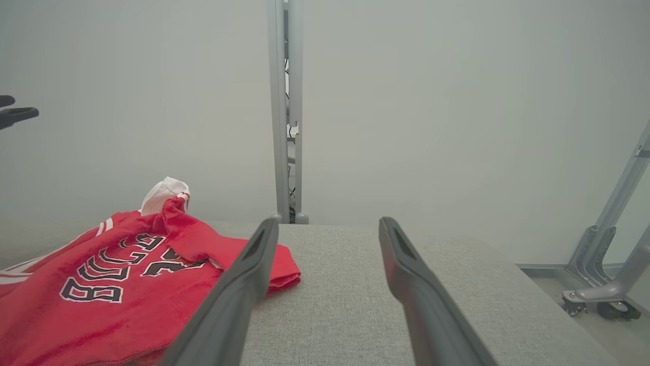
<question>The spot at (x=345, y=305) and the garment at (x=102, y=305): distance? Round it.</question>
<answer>roughly 0.24 meters</answer>
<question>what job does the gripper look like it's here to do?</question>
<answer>probably handling or folding clothes</answer>
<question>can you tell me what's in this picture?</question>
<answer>a red garment with dark, white-edged lettering lies crumpled on the left of a grey surface, with two gripper fingers in front and a pale wall and metal posts behind.</answer>
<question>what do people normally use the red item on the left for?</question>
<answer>wearing as clothing</answer>
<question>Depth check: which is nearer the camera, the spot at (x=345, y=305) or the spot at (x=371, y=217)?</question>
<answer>the spot at (x=345, y=305)</answer>
